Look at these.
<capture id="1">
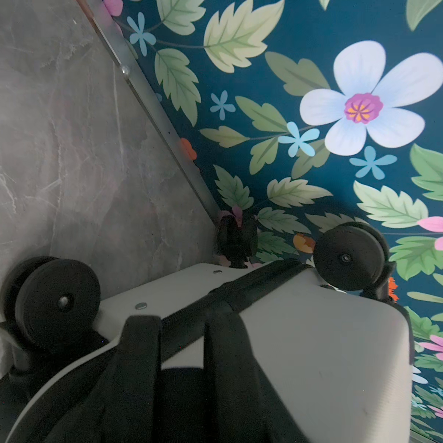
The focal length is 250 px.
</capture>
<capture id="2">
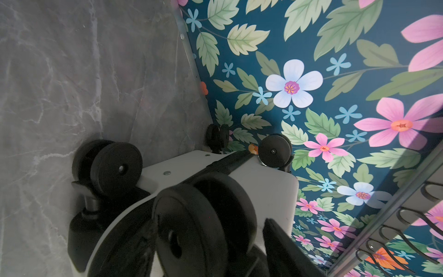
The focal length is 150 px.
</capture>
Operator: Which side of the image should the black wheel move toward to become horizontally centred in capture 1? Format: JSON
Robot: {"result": "right"}
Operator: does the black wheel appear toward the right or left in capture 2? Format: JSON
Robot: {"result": "left"}
